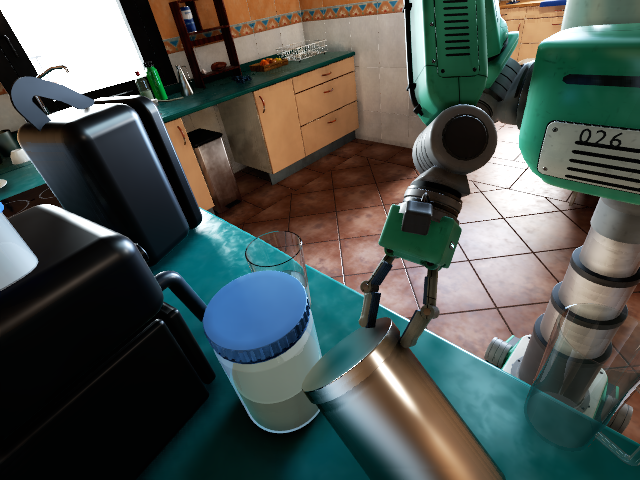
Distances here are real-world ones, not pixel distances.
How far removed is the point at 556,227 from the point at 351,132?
2292 millimetres

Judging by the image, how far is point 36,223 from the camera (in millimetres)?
445

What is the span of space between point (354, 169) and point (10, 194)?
97.44 inches

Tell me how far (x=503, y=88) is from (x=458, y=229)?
16.80 inches

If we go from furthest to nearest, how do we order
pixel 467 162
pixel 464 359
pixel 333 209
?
1. pixel 333 209
2. pixel 464 359
3. pixel 467 162

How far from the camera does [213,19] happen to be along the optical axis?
9.519ft

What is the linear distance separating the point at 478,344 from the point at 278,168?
2219 mm

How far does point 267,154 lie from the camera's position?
9.792ft

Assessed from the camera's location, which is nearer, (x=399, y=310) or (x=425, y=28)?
(x=425, y=28)

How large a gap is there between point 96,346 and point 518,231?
2354 mm

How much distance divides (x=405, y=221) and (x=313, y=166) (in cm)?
319.9

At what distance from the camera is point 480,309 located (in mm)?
1724

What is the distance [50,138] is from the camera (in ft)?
2.223

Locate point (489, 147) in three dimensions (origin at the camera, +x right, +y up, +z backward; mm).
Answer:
(175, 95, -347)

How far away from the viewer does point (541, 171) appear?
2.028 feet

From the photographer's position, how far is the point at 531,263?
192.7cm

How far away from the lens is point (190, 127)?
3065 millimetres

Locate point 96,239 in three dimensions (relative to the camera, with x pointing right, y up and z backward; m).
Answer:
(-0.259, 0.001, -0.390)

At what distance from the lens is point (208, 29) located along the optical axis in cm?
271.0

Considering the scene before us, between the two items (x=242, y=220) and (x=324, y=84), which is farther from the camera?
(x=324, y=84)

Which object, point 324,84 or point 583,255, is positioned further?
point 324,84

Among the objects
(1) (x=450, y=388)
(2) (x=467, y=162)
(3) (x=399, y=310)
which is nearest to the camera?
(2) (x=467, y=162)

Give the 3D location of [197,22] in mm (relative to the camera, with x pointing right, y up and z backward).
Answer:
(-968, 1719, -2660)
